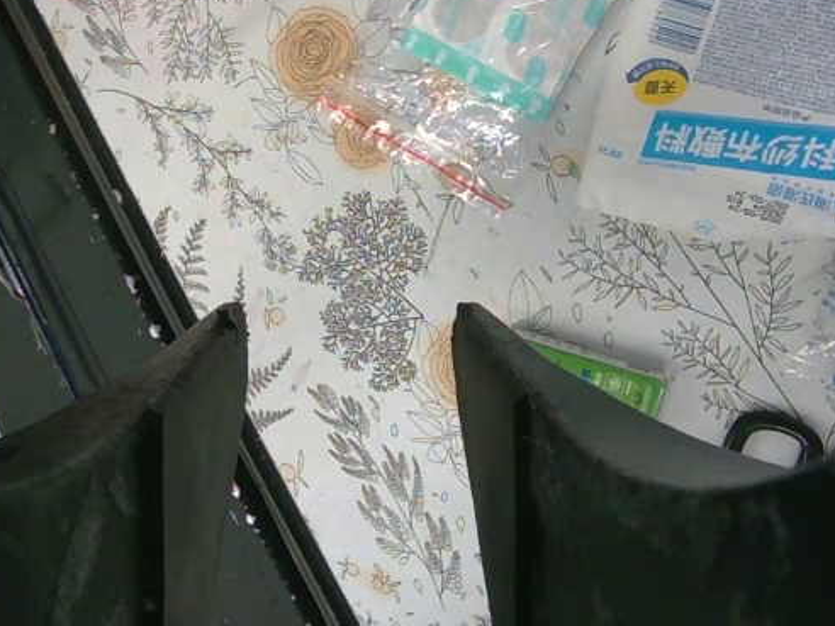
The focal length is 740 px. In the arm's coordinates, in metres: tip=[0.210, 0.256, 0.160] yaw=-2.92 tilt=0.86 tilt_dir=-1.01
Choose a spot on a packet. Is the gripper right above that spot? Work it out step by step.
Packet: at (798, 16)
Going straight down, the gripper lands at: (493, 244)
Gap right in the image ~ 0.102 m
Gap up in the image ~ 0.080 m
Image right, in the arm's axes = (cos(yaw), sin(yaw)) = (cos(-2.92), sin(-2.92)) = (-0.976, -0.220)
Image up, in the arm's axes = (-sin(yaw), cos(yaw)) = (0.220, -0.976)
Move = gap right * image right + gap up * image up = 0.102 * (-0.976, -0.220) + 0.080 * (0.220, -0.976) = (-0.082, -0.101) m
Goal = tip + move = (0.210, 0.256) + (-0.082, -0.101) = (0.128, 0.155) m
Distance to move = sqrt((-0.082)**2 + (-0.101)**2) = 0.130 m
Lined up (within 0.02 m)? 0.130 >= 0.02, so no
